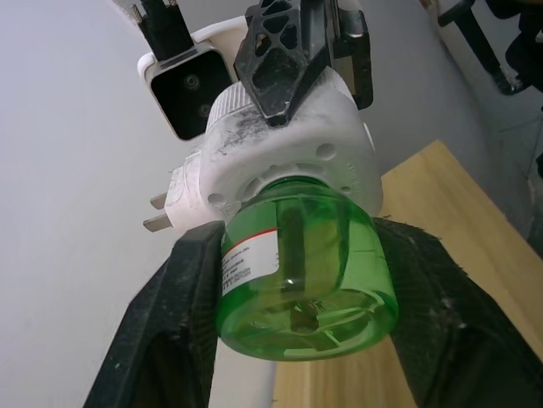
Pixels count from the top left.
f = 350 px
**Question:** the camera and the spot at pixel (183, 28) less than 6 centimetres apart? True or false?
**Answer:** false

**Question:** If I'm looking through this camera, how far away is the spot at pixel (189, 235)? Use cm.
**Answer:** 8.2

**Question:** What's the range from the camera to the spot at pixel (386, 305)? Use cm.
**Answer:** 7.1

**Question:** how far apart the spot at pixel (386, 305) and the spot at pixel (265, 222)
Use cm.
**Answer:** 3.1

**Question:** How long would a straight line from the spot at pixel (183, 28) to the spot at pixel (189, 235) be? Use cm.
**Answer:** 12.1

